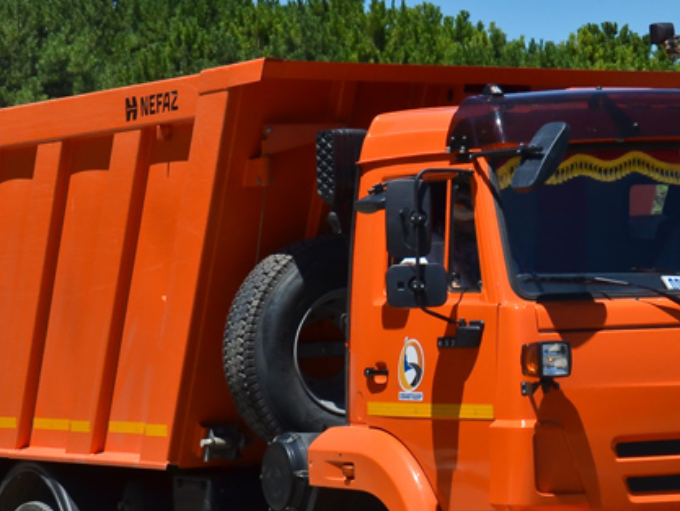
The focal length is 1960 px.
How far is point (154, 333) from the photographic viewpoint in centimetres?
967

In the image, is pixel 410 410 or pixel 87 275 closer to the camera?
pixel 410 410

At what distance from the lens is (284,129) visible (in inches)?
358

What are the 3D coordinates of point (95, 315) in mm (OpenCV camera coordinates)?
(-1259, 312, 10206)

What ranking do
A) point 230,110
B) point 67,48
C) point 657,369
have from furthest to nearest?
point 67,48, point 230,110, point 657,369

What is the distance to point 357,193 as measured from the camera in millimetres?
8461

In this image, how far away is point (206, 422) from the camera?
9418mm

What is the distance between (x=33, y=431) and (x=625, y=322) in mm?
4402

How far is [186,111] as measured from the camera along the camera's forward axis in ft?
30.8

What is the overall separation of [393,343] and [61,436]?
119 inches

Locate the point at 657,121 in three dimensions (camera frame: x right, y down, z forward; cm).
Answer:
(127, -53, 780)

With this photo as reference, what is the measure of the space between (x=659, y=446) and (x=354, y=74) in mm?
2522

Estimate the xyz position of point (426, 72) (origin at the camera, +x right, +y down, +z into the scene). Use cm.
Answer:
(41, -86, 922)

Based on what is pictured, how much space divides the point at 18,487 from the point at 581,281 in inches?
179

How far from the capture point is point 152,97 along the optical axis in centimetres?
968

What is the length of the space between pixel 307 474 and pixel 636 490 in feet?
5.52

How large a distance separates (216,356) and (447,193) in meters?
2.00

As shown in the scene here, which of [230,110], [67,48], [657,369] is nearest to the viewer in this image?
[657,369]

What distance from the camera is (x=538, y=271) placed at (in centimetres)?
746

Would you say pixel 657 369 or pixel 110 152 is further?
pixel 110 152

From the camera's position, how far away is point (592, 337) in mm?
7317

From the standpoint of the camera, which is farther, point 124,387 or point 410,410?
point 124,387

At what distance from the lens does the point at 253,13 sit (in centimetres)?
4577
